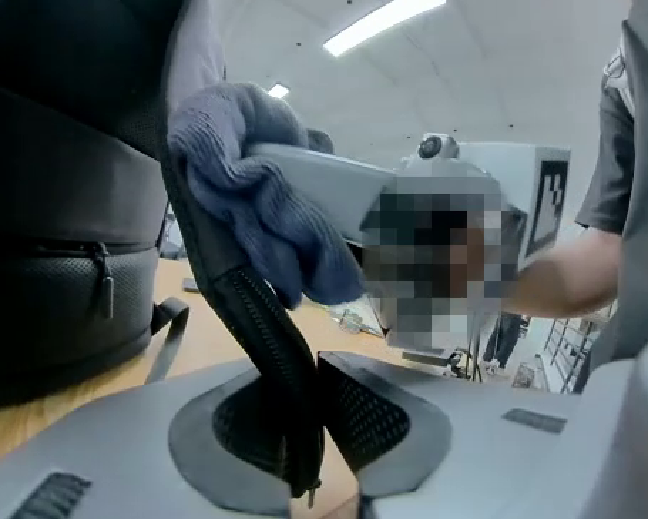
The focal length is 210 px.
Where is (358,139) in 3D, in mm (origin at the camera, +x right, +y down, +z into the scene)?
(872, -2914, 4801)

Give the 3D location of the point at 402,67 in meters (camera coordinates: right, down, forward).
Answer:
(1.215, -2.777, 2.432)

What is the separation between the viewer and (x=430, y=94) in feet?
9.30

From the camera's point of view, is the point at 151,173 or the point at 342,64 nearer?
the point at 151,173

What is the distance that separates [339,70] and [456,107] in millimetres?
2073

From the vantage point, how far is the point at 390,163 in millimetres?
5698

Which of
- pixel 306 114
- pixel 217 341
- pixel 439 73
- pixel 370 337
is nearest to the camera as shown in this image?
pixel 217 341

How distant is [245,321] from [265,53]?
4093 millimetres

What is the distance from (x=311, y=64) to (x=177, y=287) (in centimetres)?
384.8

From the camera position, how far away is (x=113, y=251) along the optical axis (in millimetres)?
135

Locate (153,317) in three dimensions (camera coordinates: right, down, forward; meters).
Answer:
(-0.212, 0.076, 0.219)

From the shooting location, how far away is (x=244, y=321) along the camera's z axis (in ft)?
0.22

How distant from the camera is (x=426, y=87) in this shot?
270.3 cm

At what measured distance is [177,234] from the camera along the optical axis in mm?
3587

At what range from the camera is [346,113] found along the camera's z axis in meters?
3.88

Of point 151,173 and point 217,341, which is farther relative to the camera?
point 217,341

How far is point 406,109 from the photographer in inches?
132.44

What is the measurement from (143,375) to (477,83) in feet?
13.83

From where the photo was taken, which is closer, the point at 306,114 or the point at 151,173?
the point at 151,173

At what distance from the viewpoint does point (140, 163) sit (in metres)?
0.13

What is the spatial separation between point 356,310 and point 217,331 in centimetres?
37.3

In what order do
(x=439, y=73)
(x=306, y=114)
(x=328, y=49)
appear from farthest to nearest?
(x=306, y=114), (x=439, y=73), (x=328, y=49)

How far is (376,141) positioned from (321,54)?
8.748 ft
